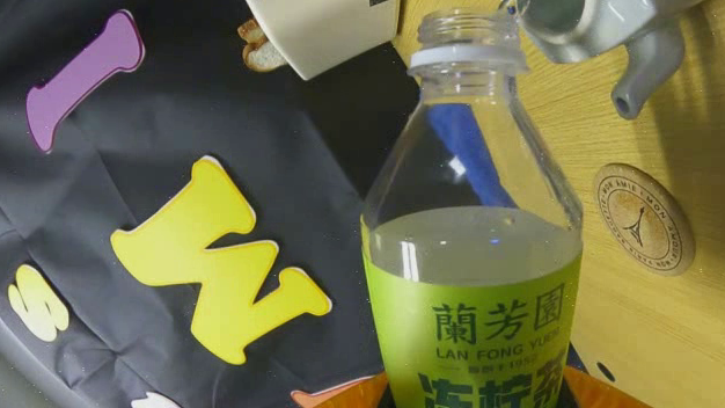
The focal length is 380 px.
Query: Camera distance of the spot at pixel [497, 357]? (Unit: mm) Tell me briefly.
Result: Approximately 76 mm.
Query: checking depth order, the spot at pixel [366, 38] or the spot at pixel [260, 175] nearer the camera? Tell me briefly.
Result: The spot at pixel [366, 38] is closer to the camera.
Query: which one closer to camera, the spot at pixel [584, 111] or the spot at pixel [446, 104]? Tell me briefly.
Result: The spot at pixel [446, 104] is closer to the camera.
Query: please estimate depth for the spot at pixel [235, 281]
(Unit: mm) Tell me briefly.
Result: Roughly 604 mm.
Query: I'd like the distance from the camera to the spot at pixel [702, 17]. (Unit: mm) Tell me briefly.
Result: 75 mm or so.
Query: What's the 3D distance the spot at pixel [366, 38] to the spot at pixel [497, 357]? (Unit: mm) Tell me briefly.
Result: 459 mm or so.
